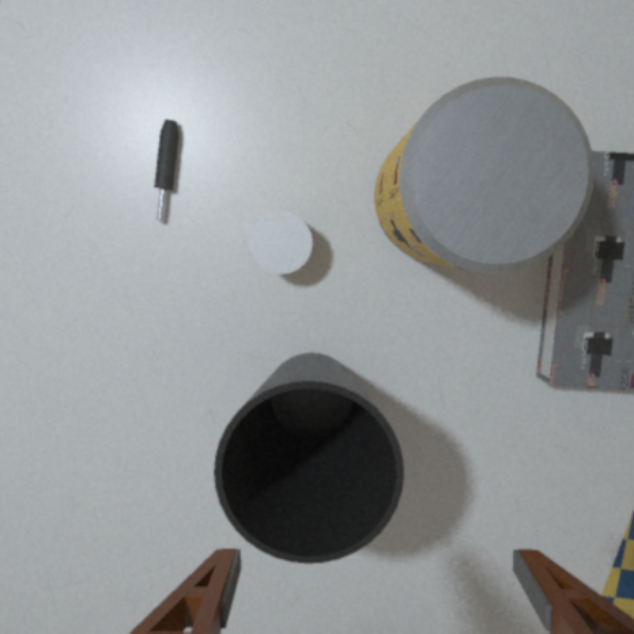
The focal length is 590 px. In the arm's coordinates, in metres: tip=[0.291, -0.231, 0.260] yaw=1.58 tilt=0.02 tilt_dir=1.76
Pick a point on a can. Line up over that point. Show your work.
Can: at (487, 178)
Going straight down, the gripper lands at: (342, 374)
Offset right in the picture ≈ 0.052 m
Offset up in the picture ≈ 0.094 m
Picture right, in the arm's axes = (cos(yaw), sin(yaw)) = (cos(1.58), sin(1.58)) = (-0.009, 1.000)
Picture up, in the arm's axes = (-sin(yaw), cos(yaw)) = (-1.000, -0.009)
Move = offset right × picture right + offset up × picture up = 0.052 × (-0.009, 1.000) + 0.094 × (-1.000, -0.009) = (-0.094, 0.051) m
New position = tip + move = (0.291, -0.231) + (-0.094, 0.051) = (0.197, -0.180) m
Length of the move = √((-0.094)² + 0.051²) = 0.107 m
Lined up before the move (within 0.02 m)? 0.107 ≥ 0.02, so no
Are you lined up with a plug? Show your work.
Plug: at (166, 163)
Going straight down, the gripper lands at: (342, 374)
Offset right in the picture ≈ -0.093 m
Offset up in the picture ≈ 0.114 m
Picture right, in the arm's axes = (cos(yaw), sin(yaw)) = (cos(1.58), sin(1.58)) = (-0.009, 1.000)
Picture up, in the arm's axes = (-sin(yaw), cos(yaw)) = (-1.000, -0.009)
Move = offset right × picture right + offset up × picture up = -0.093 × (-0.009, 1.000) + 0.114 × (-1.000, -0.009) = (-0.113, -0.094) m
New position = tip + move = (0.291, -0.231) + (-0.113, -0.094) = (0.178, -0.325) m
Length of the move = √((-0.113)² + (-0.094)²) = 0.147 m
Lined up (within 0.02 m)? 0.147 ≥ 0.02, so no
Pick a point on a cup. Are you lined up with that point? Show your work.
Cup: at (309, 464)
Going straight down, the gripper lands at: (342, 374)
Offset right in the picture ≈ -0.017 m
Offset up in the picture ≈ -0.046 m
Picture right, in the arm's axes = (cos(yaw), sin(yaw)) = (cos(1.58), sin(1.58)) = (-0.009, 1.000)
Picture up, in the arm's axes = (-sin(yaw), cos(yaw)) = (-1.000, -0.009)
Move = offset right × picture right + offset up × picture up = -0.017 × (-0.009, 1.000) + (-0.046) × (-1.000, -0.009) = (0.046, -0.017) m
New position = tip + move = (0.291, -0.231) + (0.046, -0.017) = (0.337, -0.248) m
Length of the move = √(0.046² + (-0.017)²) = 0.049 m
Lined up (within 0.02 m)? 0.049 ≥ 0.02, so no
